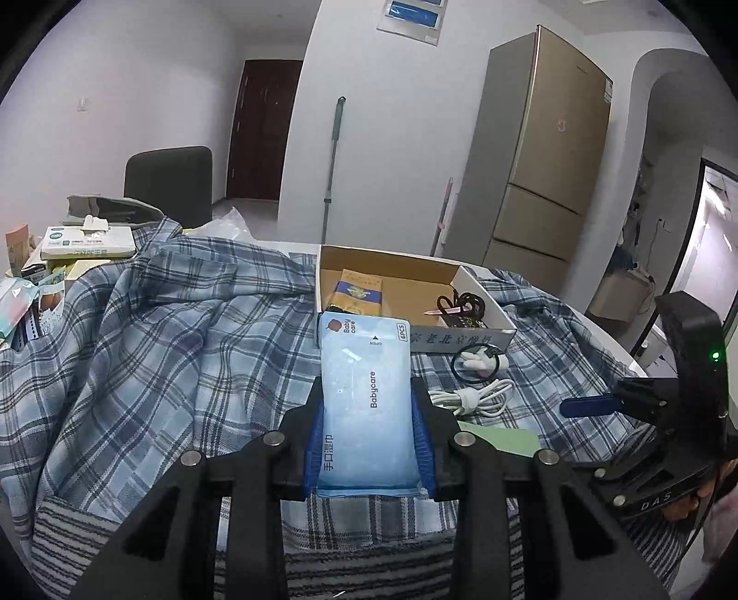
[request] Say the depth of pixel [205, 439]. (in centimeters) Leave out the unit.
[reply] 16.7
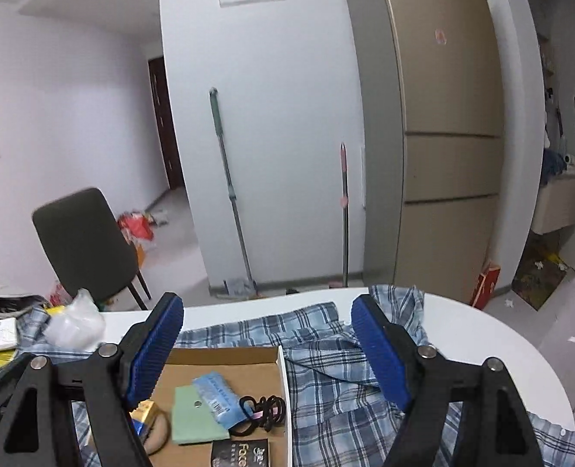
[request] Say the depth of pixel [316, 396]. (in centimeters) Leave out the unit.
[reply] 30.0
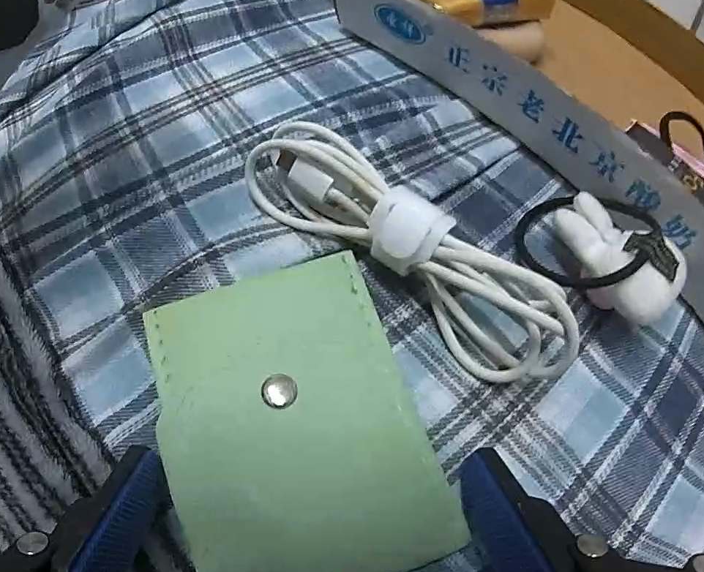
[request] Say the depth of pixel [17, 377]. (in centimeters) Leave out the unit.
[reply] 10.1
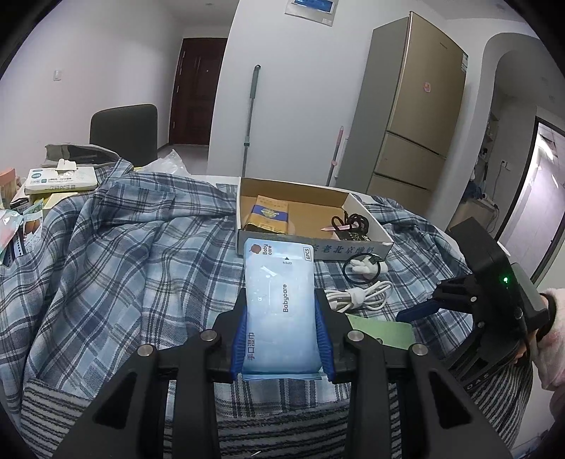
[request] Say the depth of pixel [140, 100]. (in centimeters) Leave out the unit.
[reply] 197.0
